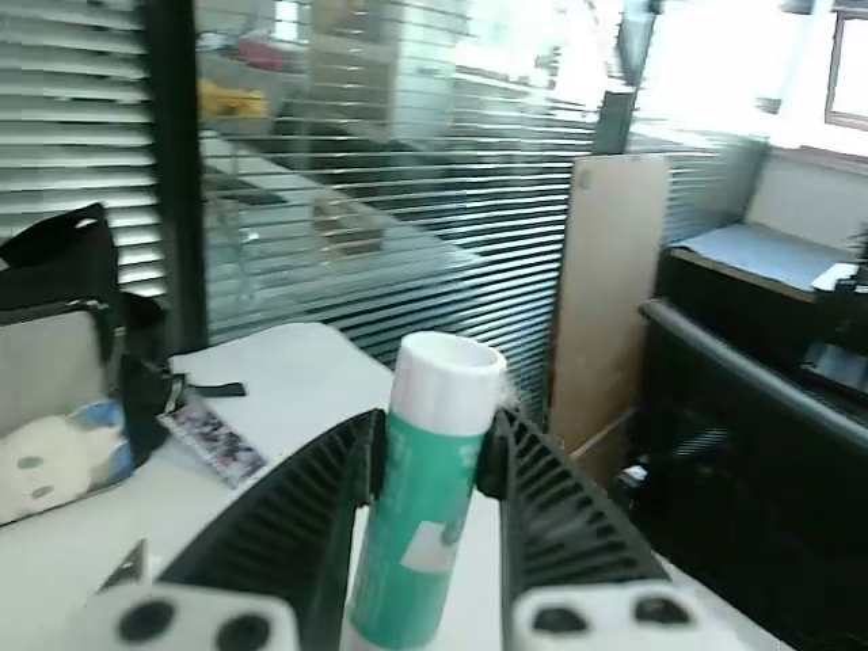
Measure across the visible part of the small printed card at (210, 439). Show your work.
Physical span ~ 4.2 cm
Edges: (197, 454), (226, 423)
Span in the image = sqrt((226 - 197)**2 + (454 - 423)**2) = 42 px
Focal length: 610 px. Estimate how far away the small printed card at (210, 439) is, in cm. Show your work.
Depth = focal length * physical span / span in the image = 610 * 4.2 / 42 = 61.0 cm
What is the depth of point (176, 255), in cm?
73.6
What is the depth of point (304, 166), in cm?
82.0
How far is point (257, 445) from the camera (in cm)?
62.2
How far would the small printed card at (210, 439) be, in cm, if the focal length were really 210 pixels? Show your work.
Depth = focal length * physical span / span in the image = 210 * 4.2 / 42 = 21.0 cm
